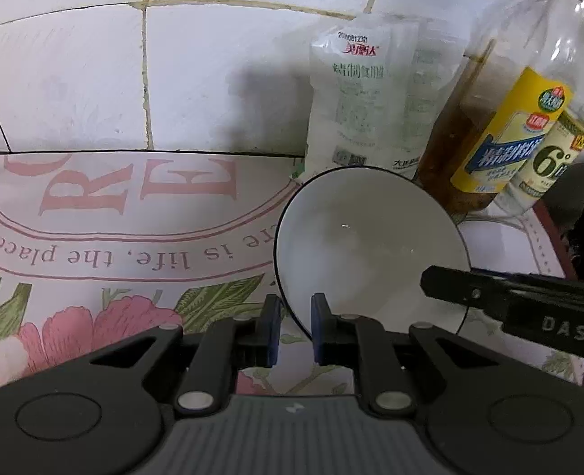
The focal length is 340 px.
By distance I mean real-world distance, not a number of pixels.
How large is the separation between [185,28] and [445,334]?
22.6cm

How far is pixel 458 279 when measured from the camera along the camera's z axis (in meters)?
0.169

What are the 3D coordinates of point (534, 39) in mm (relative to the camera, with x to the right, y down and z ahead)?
(180, -144, 168)

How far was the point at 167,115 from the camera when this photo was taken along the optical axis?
0.245 metres

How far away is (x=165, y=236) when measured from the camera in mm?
226

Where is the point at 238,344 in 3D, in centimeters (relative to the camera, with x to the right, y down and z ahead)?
(-1.6, 3.2, 9.6)

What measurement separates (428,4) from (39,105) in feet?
1.023

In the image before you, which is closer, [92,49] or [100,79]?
[92,49]

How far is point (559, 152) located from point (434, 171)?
137 millimetres

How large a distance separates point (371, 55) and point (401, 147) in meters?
0.078

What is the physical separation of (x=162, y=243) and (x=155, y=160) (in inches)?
3.18

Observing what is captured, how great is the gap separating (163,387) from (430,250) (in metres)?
0.170

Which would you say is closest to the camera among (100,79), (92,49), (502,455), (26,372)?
(502,455)

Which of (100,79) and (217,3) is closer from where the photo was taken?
(217,3)

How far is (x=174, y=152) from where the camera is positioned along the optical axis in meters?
0.270

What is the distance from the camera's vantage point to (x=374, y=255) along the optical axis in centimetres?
20.4

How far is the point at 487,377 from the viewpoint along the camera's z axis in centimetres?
6.3

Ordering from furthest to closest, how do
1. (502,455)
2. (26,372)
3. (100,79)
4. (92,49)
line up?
(100,79) → (92,49) → (26,372) → (502,455)

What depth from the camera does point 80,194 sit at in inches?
8.90

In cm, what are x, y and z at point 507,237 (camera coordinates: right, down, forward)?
(22.5, 0.2, 30.1)

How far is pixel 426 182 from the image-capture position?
307 mm

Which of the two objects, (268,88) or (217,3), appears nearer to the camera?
(217,3)

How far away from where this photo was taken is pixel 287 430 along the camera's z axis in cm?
5.4
